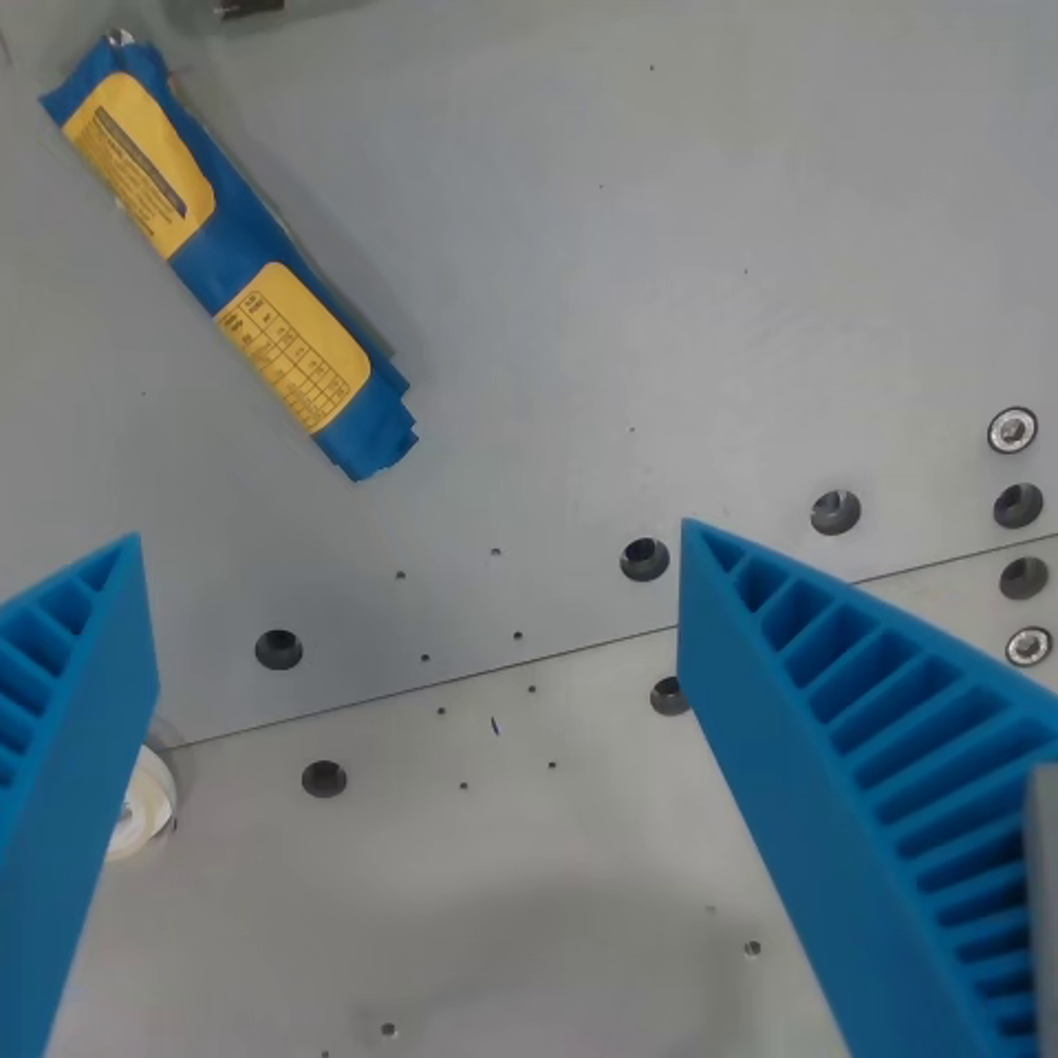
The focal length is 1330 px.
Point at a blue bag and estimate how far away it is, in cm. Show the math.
Location: (230, 272)
Opposite edges: (82, 56), (395, 464)
Apparent span = √((395 − 82)² + (464 − 56)²) = 514 px
Physical span ≈ 15.2 cm
Distance from the camera = focal length × physical span ÷ apparent span = 1330 × 15.2 ÷ 514 = 39.3 cm
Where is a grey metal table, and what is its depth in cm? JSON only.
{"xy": [644, 287], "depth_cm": 44.6}
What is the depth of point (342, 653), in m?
0.501
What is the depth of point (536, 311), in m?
0.448
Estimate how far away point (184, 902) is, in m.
0.549
